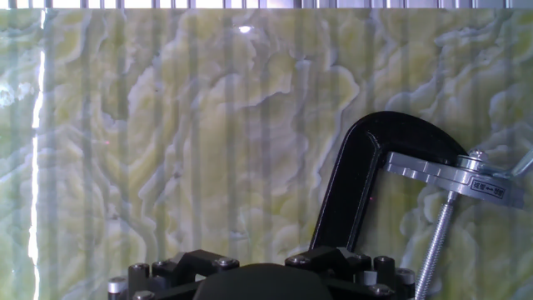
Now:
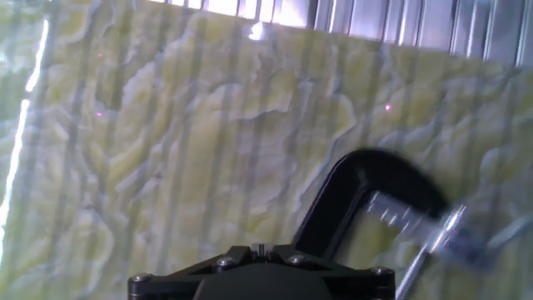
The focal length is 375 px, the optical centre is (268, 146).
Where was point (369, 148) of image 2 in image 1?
[377, 112]
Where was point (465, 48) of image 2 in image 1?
[453, 2]
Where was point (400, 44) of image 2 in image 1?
[388, 7]
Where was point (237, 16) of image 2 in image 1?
[225, 8]
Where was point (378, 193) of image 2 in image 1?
[394, 153]
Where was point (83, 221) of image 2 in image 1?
[112, 231]
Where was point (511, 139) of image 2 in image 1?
[514, 80]
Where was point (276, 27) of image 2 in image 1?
[264, 12]
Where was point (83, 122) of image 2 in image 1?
[95, 137]
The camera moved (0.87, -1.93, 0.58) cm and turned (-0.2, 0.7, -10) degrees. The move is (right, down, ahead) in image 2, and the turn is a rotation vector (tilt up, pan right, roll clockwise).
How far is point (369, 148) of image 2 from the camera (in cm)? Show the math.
Match in image 1: (377, 112)
Lens distortion: small
Corrected for the turn = (377, 112) rotated by (0.2, -0.7, 10) degrees = (376, 130)
Parallax in y = 130 - 148 = -18 px
Pixels from centre = 130 - 146 = -16 px
Depth = (focal length × move down - pixels from centre × move ahead) / parallax = (375 × (-1.93) - (-16) × 0.58) / (-18) = (-723.75 - (-9.28)) / (-18) = -714.47 / (-18) = 39.7 cm
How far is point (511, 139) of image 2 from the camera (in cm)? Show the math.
Match in image 1: (514, 80)
Lens distortion: small
Corrected for the turn = (514, 80) rotated by (0.2, -0.7, 10) degrees = (515, 122)
Parallax in y = 122 - 139 = -17 px
Pixels from centre = 122 - 146 = -24 px
Depth = (focal length × move down - pixels from centre × move ahead) / parallax = (375 × (-1.93) - (-24) × 0.58) / (-17) = (-723.75 - (-13.92)) / (-17) = -709.83 / (-17) = 41.8 cm
